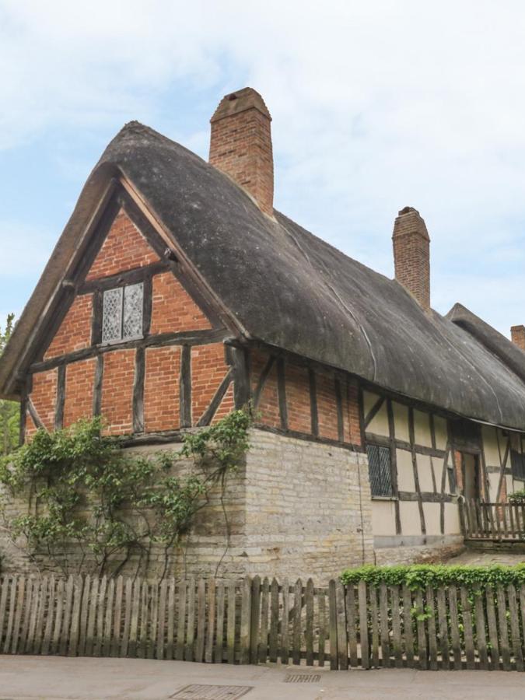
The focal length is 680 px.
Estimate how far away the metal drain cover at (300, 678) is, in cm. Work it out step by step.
Endpoints: (284, 678), (321, 677)
Actual size ≈ 34.9 cm
Apparent size = √((321 − 284)² + (678 − 677)²) = 37 px
Distance = focal length × actual size / apparent size = 680 × 34.9 / 37 = 641.4 cm
